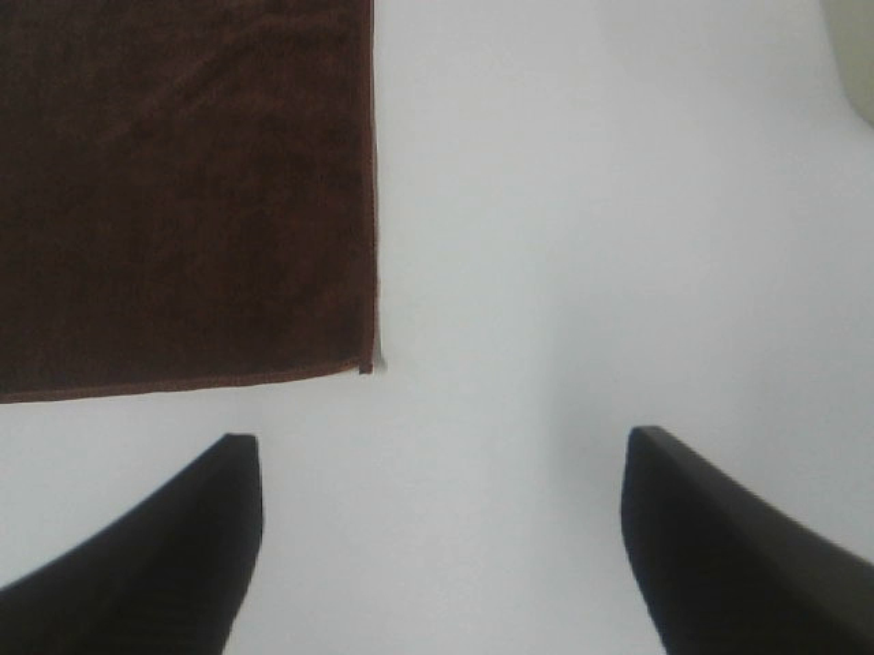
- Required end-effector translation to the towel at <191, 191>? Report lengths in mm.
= left: 113, up: 5, forward: 228
